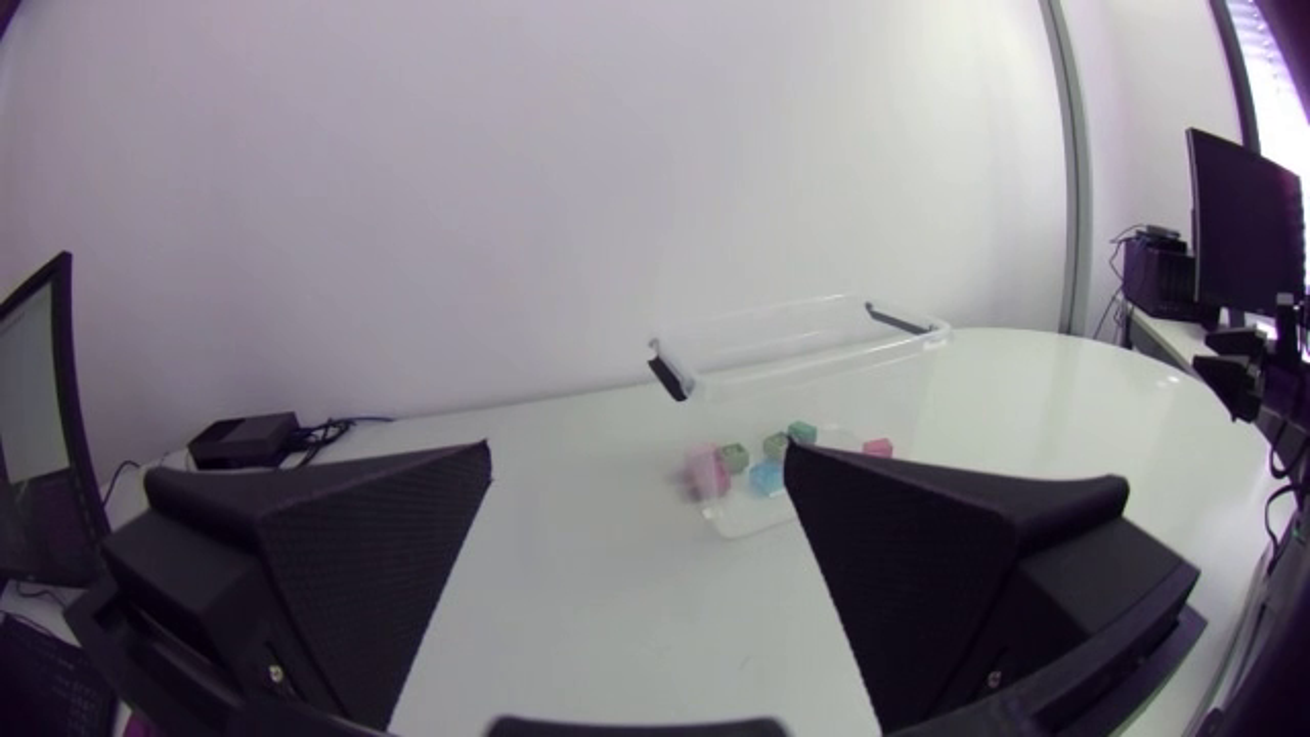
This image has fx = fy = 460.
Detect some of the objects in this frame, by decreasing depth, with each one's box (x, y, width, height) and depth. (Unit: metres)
pink block: [686, 444, 45, 56]; 0.405 m
blue block: [749, 461, 35, 36]; 0.396 m
green block: [718, 444, 31, 31]; 0.385 m
green block: [763, 432, 25, 29]; 0.384 m
clear plastic container: [651, 295, 301, 243]; 0.362 m

